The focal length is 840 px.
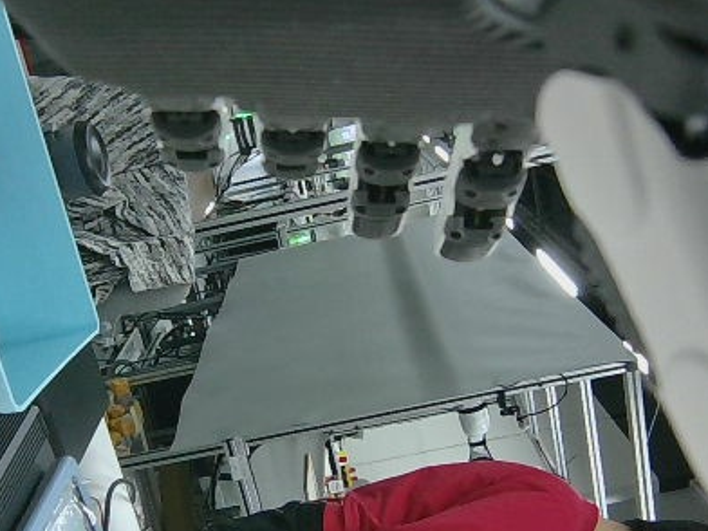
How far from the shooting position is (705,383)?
0.09 m

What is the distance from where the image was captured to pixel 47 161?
0.77m

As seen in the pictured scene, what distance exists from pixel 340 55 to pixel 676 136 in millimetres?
33

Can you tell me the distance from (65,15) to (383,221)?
0.467 ft

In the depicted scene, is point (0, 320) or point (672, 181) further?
point (0, 320)

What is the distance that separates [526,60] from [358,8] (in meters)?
0.02

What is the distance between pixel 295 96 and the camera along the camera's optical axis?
9.2 centimetres

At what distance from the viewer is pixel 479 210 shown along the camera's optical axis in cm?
21.2

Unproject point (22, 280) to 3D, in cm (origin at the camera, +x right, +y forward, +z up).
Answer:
(-32.0, 79.0, -1.4)

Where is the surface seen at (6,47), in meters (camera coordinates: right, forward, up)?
(-0.311, 0.744, 0.194)

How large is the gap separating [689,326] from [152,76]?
0.06 meters

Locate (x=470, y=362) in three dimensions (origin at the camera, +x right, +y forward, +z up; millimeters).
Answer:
(374, 2703, -313)

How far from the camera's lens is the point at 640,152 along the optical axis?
7.9 centimetres

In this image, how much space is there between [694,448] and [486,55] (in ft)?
0.16

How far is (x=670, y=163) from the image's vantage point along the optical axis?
7.8cm

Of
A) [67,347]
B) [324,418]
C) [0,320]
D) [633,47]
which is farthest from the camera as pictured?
[324,418]

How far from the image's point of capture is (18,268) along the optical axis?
0.79 meters

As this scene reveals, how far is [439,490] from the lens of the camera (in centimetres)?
174.6

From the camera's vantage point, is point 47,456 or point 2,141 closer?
point 2,141

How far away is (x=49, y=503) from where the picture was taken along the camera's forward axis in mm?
854

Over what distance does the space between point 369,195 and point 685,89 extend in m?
0.14

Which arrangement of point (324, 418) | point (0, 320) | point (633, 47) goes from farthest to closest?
1. point (324, 418)
2. point (0, 320)
3. point (633, 47)

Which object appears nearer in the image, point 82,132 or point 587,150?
point 587,150
